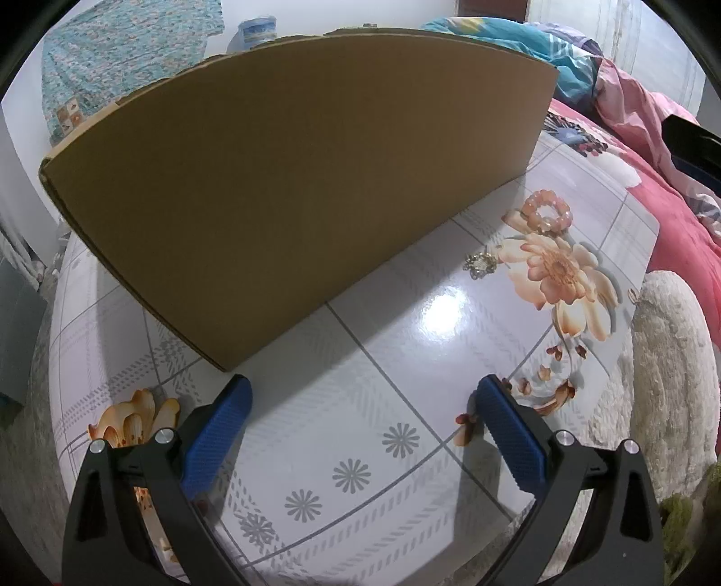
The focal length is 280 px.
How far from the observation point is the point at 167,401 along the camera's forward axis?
0.351 ft

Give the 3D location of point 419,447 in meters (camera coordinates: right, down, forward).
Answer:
(0.024, 0.059, 0.100)

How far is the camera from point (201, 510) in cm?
8.1

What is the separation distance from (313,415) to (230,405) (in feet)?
0.114

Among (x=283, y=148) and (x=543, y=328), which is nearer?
(x=283, y=148)

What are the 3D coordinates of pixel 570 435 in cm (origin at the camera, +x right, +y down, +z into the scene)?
(6.5, 4.1, 6.0)

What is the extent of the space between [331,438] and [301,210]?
0.087 metres

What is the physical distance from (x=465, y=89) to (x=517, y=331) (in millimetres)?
117

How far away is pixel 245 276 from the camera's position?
8.5 centimetres

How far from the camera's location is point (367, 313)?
13.4 cm

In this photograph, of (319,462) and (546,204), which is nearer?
(319,462)

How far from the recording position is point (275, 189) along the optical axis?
6.9cm

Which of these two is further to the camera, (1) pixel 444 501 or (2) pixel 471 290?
(2) pixel 471 290

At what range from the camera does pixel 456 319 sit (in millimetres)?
131

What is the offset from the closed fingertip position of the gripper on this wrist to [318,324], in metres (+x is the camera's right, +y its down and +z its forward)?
(-0.020, -0.025, 0.000)

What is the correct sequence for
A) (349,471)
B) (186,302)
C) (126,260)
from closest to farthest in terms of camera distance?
(126,260) < (186,302) < (349,471)

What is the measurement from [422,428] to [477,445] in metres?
0.026

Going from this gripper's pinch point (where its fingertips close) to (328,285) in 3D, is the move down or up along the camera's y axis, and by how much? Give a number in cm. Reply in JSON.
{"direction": "up", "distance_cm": 4.3}

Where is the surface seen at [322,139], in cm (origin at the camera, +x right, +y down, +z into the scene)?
(-1.1, -4.5, 6.6)

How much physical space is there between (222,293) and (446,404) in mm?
98

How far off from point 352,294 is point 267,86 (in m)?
0.105

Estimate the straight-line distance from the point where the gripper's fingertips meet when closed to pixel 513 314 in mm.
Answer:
86

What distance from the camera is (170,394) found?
0.359 feet

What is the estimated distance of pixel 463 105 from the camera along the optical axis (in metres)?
0.089

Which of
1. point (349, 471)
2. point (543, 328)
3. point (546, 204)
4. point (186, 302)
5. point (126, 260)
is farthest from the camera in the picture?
point (546, 204)

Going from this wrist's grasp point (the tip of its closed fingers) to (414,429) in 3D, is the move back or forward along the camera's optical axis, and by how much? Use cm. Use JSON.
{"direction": "back", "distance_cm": 2.6}

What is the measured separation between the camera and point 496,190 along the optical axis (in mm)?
189
